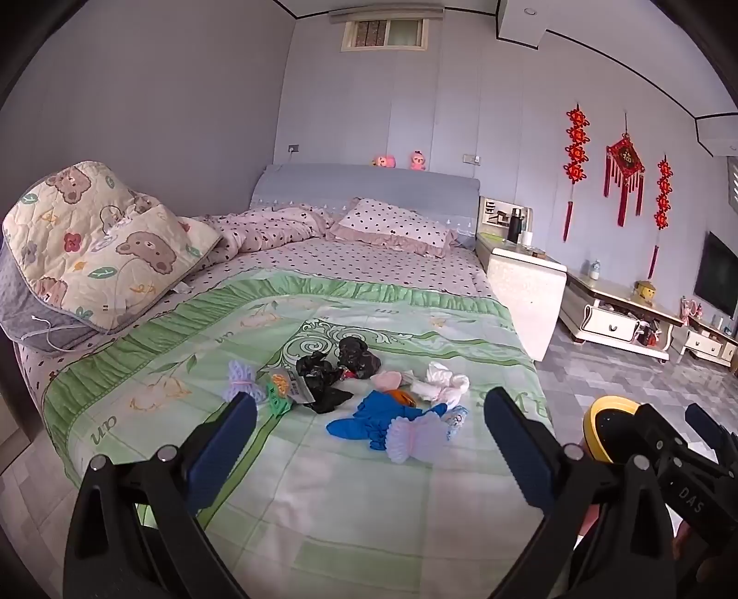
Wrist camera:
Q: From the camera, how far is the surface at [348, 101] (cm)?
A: about 215.3 cm
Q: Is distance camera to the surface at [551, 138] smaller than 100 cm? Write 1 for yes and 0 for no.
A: 0
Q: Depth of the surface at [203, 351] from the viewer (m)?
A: about 0.513 m
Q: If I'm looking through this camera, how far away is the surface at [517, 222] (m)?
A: about 1.827 m
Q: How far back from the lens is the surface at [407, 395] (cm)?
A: about 42.9 cm
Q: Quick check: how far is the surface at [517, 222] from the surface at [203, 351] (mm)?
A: about 2094 mm
